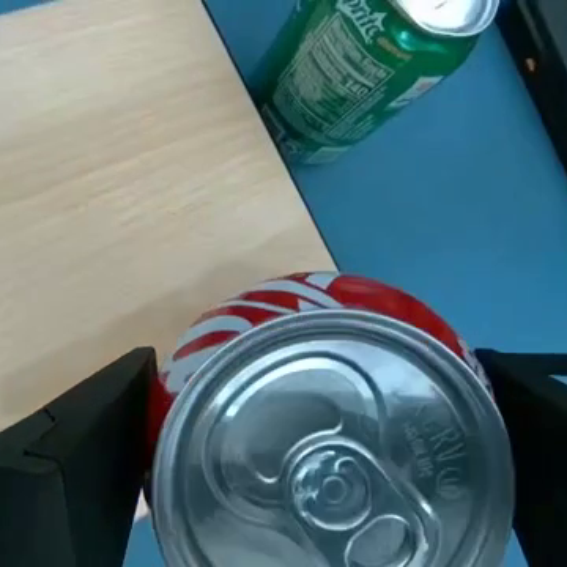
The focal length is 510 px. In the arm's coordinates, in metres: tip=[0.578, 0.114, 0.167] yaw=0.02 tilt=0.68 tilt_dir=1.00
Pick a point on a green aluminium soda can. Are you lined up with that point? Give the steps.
Green aluminium soda can: at (364, 52)
Where the gripper would land, going straight down: (320, 373)
Offset right in the image ≈ 0.042 m
Offset up in the image ≈ 0.115 m
Image right, in the arm's axes = (cos(yaw), sin(yaw)) = (cos(0.02), sin(0.02)) = (1.000, 0.020)
Image up, in the arm's axes = (-sin(yaw), cos(yaw)) = (-0.020, 1.000)
Move = offset right × image right + offset up × image up = 0.042 × (1.000, 0.020) + 0.115 × (-0.020, 1.000) = (0.040, 0.116) m
Goal = tip + move = (0.578, 0.114) + (0.040, 0.116) = (0.618, 0.230) m
Length of the move = √(0.040² + 0.116²) = 0.123 m
Lined up (within 0.02 m)? 0.123 ≥ 0.02, so no
